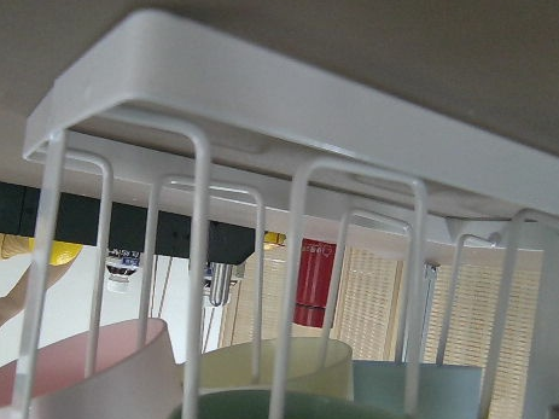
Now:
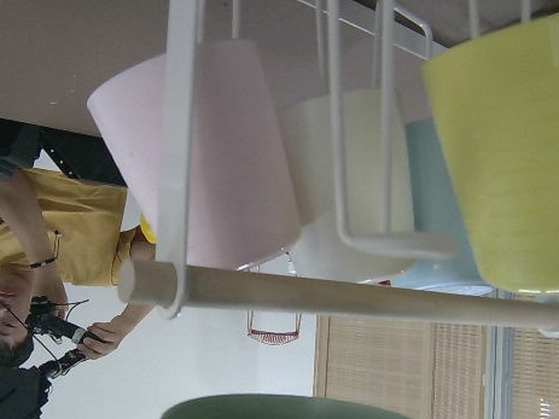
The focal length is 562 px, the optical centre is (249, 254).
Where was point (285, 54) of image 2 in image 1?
hidden
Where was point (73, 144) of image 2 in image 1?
out of view
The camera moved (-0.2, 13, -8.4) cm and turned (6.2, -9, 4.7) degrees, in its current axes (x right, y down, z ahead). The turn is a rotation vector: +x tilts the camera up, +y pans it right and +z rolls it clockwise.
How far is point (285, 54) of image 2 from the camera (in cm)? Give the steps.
Same point in image 1: hidden, so can't triangulate
Estimated depth ≈ 38.5 cm
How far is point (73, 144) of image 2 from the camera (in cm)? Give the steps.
Same point in image 1: out of view, so can't triangulate
Estimated depth ≈ 60.2 cm
